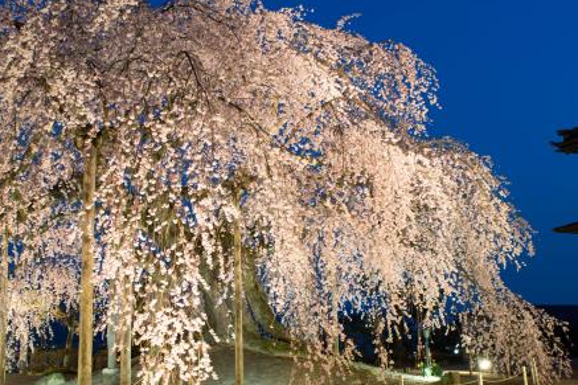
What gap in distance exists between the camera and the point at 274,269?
521 inches

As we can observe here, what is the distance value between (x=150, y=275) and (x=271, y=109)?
457 cm

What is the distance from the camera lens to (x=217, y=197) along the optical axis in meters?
9.27

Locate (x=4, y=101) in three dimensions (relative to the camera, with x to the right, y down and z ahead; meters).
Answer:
(-4.65, -1.50, 11.25)

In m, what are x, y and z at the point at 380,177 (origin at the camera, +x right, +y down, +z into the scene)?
(1.44, -0.23, 11.33)

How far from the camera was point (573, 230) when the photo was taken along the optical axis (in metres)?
27.3

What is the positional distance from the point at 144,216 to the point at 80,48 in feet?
11.8

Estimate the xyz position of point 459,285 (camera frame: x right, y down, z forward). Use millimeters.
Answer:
(3899, 2128, 16530)

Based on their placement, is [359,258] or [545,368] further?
[545,368]

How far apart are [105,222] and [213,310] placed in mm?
11978

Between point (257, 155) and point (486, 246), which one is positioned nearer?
point (257, 155)

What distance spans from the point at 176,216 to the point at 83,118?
3.49 m

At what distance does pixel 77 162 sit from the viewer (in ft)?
45.0

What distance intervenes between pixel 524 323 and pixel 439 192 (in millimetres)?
6814

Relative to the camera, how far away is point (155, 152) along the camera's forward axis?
10.5 metres

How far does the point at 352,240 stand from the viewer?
13.0m

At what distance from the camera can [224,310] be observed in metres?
21.8

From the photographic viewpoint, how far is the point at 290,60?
12003mm

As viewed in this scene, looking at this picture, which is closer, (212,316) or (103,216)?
(103,216)

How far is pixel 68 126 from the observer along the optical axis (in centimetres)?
1216

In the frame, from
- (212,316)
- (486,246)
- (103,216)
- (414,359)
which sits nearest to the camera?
(103,216)

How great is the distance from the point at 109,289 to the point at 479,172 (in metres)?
7.48

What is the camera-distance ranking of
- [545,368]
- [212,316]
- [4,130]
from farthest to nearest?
1. [212,316]
2. [545,368]
3. [4,130]
